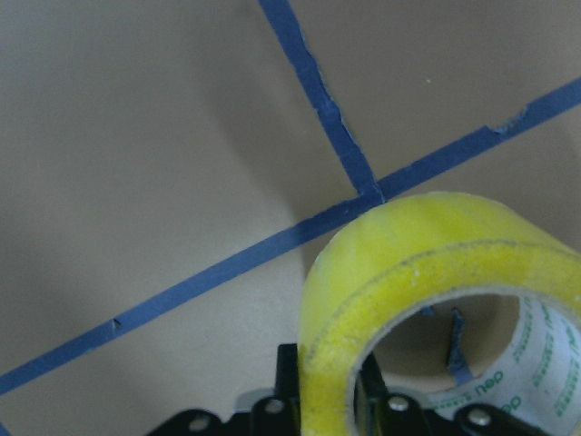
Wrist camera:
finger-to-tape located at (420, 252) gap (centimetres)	6.6
